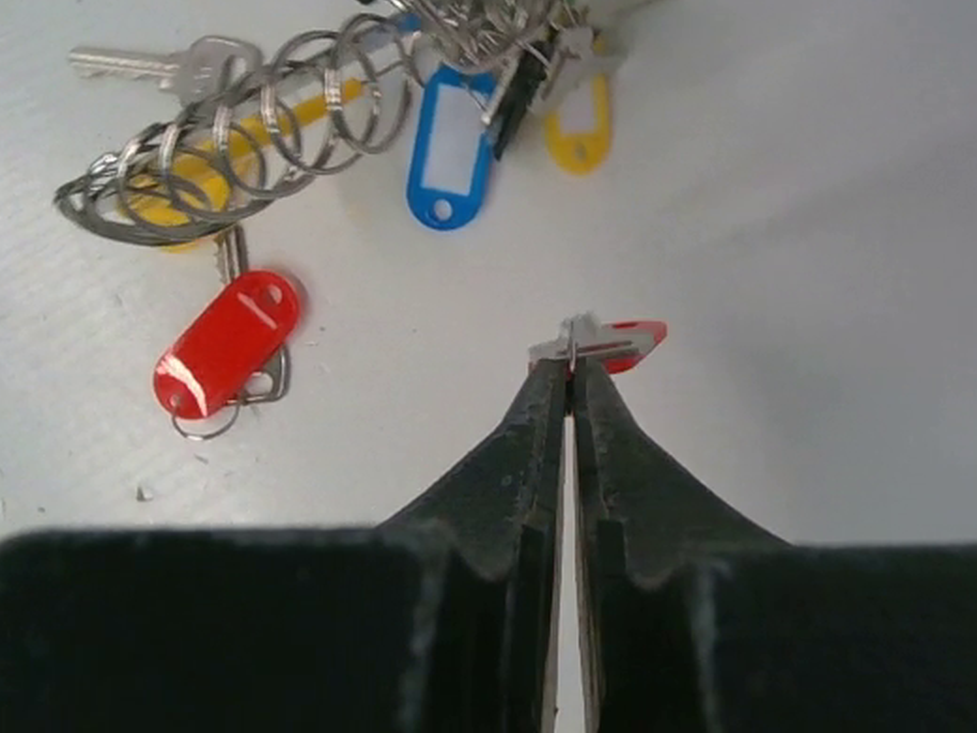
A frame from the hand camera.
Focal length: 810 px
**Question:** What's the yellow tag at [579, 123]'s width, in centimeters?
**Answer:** 2.1 centimeters.

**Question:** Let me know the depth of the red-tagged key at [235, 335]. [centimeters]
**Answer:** 22.9 centimeters.

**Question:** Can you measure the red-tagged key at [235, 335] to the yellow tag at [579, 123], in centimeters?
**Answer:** 11.7 centimeters.

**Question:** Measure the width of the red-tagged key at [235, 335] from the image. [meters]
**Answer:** 0.022 meters.

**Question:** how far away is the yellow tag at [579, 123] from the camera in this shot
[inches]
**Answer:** 9.6 inches.

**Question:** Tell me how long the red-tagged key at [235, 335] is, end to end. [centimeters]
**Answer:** 5.0 centimeters.

